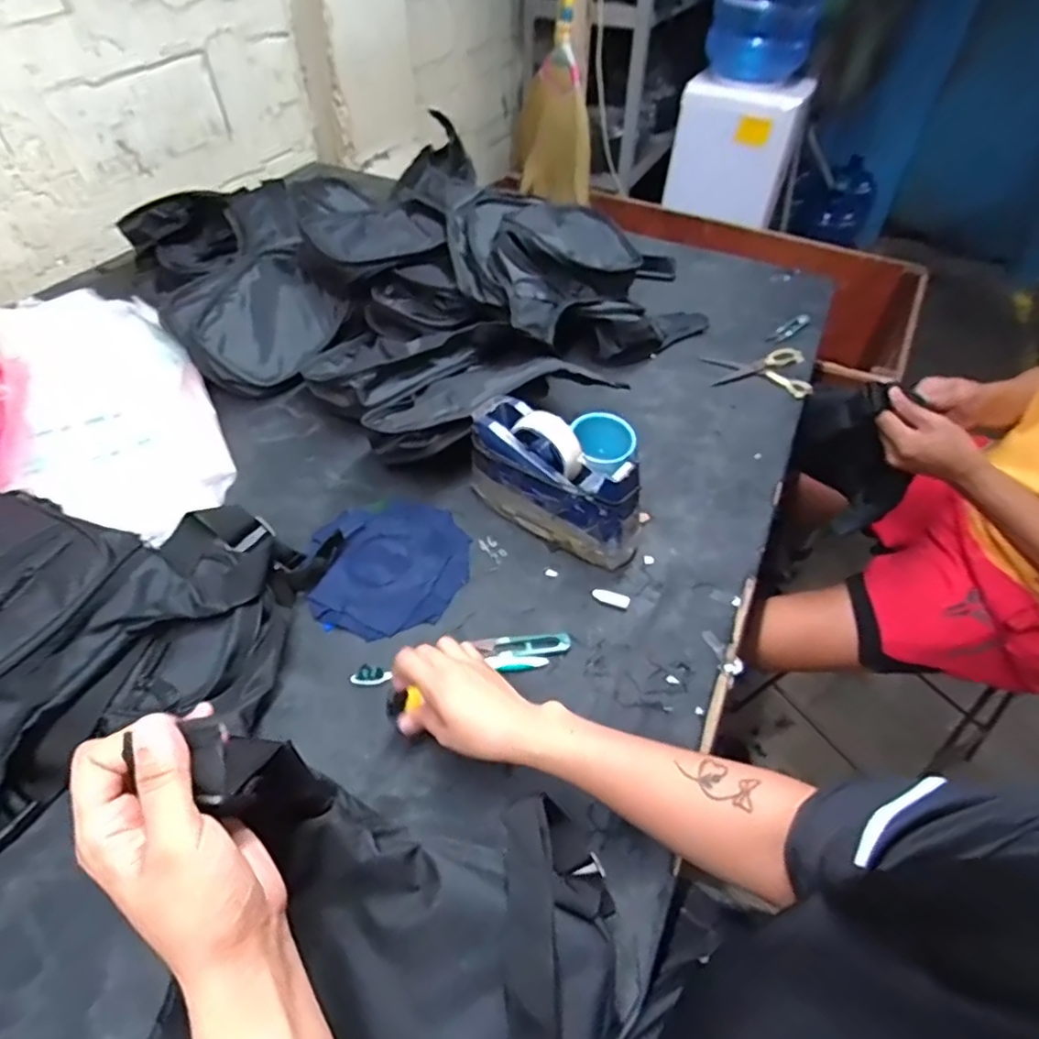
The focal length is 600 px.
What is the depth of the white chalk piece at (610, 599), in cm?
62.3
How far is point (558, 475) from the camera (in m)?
0.627
